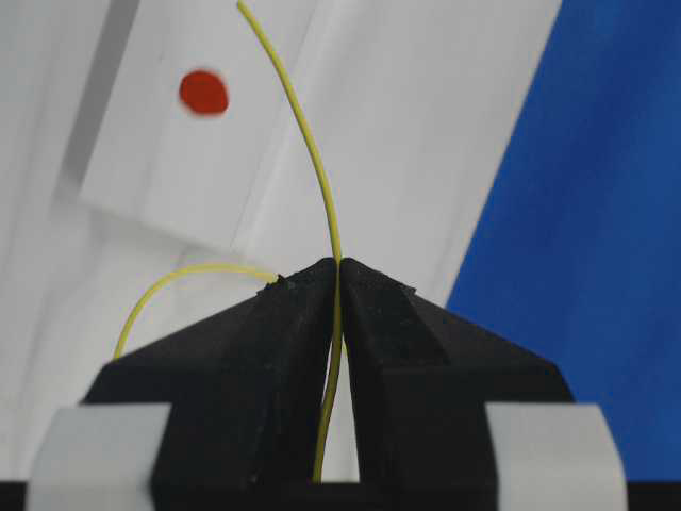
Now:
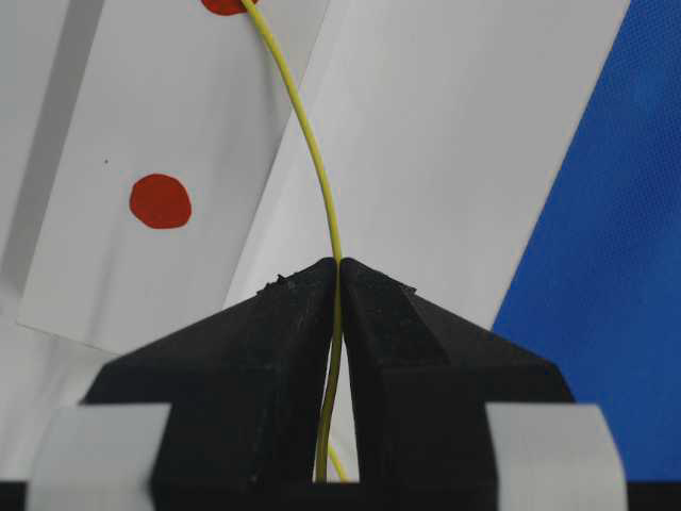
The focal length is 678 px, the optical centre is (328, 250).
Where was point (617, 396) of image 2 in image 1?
[588, 288]
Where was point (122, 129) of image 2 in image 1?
[175, 31]
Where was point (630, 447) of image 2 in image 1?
[600, 336]
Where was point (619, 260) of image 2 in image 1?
[586, 166]
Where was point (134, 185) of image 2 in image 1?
[183, 79]
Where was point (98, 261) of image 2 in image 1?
[151, 143]
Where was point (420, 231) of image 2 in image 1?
[417, 134]
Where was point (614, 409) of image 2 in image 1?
[585, 300]
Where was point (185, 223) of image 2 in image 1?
[224, 112]
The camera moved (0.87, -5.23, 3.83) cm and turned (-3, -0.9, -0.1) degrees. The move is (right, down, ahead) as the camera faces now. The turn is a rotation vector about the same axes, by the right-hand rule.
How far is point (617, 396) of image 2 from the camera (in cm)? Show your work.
In image 1: (588, 288)
Lens distortion: small
With the camera's turn undone = (588, 288) rotated by (3, 0.9, 0.1) degrees = (600, 253)
Shift in y = 253 − 396 = -143 px
Pixels from centre = 253 − 250 = 3 px
Depth = (focal length × move down − pixels from centre × move ahead) / shift = (678 × (-5.23) − 3 × 3.83) / (-143) = (-3545.94 − 11.49) / (-143) = -3557.43 / (-143) = 24.9 cm
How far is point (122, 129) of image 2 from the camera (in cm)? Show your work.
In image 1: (175, 31)
Lens distortion: small
With the camera's turn undone = (175, 31) rotated by (3, 0.9, 0.1) degrees = (184, -8)
Shift in y = -8 − 129 = -137 px
Pixels from centre = -8 − 250 = -258 px
Depth = (focal length × move down − pixels from centre × move ahead) / shift = (678 × (-5.23) − (-258) × 3.83) / (-137) = (-3545.94 − (-988.14)) / (-137) = -2557.8 / (-137) = 18.7 cm
